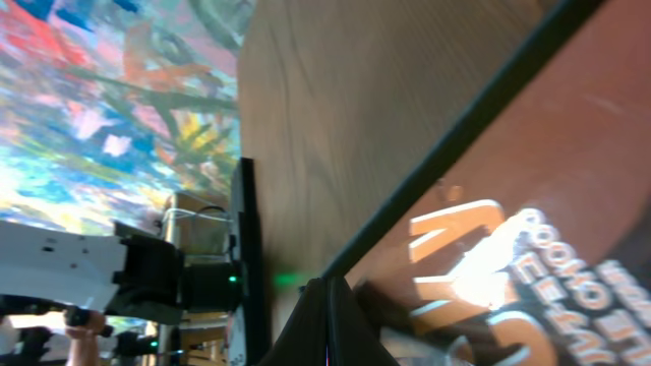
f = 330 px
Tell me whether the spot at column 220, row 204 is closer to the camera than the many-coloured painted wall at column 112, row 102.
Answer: Nope
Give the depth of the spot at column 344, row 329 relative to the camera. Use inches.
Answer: Approx. 2.5 inches
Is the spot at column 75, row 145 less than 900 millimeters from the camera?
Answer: Nope
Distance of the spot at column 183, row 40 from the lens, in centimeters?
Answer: Approx. 101.1 centimeters
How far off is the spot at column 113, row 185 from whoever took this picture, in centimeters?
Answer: Approx. 153.8 centimeters
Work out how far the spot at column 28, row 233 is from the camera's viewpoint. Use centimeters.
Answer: Approx. 31.7 centimeters
